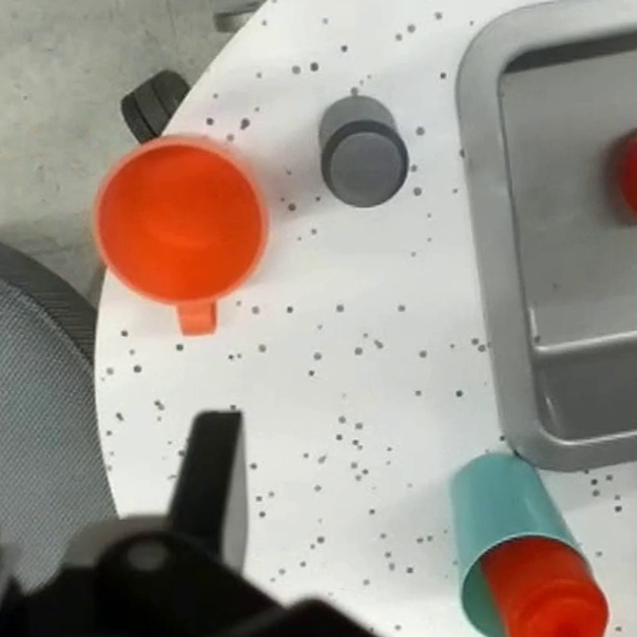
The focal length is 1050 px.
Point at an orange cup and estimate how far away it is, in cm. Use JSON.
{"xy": [181, 215], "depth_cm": 34.9}
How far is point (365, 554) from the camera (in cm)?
44.6
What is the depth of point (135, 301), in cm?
40.4
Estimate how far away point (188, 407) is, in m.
0.420
